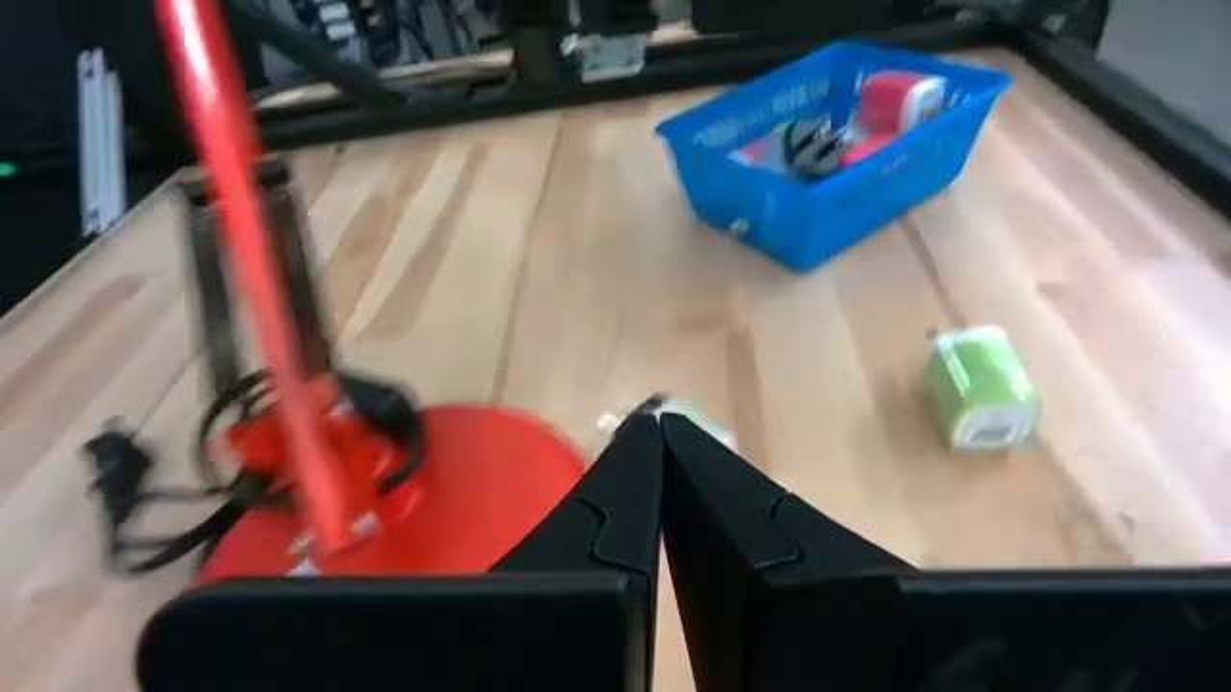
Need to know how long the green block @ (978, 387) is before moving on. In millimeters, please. 46
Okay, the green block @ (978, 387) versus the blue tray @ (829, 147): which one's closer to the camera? green block
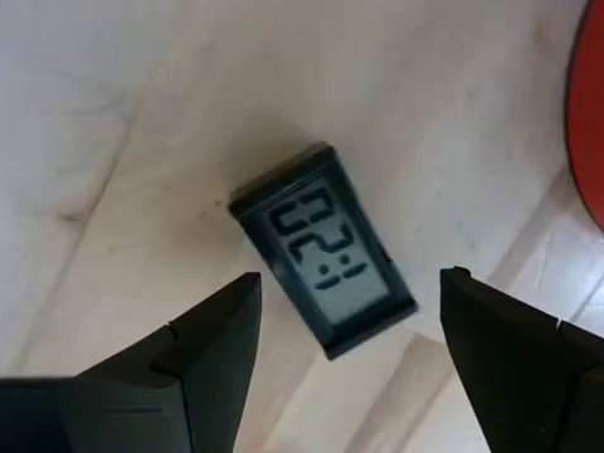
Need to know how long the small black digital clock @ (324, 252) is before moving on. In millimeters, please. 65
